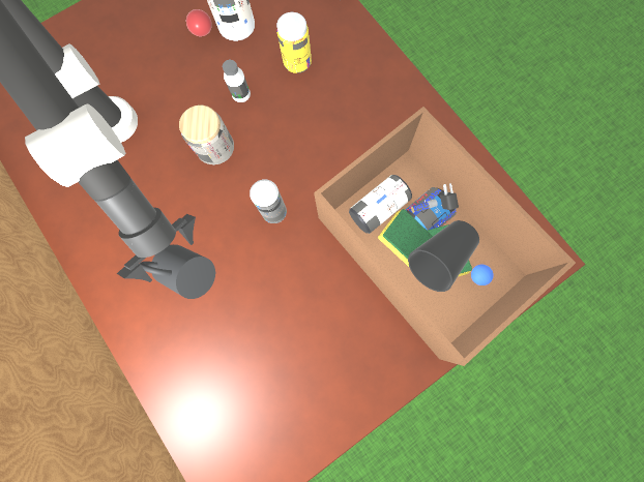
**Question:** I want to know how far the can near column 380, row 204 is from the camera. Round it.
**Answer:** 83 cm

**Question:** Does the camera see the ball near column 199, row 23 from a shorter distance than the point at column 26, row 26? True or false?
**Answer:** false

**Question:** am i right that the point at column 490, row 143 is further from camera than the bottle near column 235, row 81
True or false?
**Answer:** true

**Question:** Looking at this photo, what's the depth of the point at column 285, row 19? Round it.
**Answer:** 87 cm

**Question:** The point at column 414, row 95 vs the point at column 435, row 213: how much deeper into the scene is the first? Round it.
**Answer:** 14 cm

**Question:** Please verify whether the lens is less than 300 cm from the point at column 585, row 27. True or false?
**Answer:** true

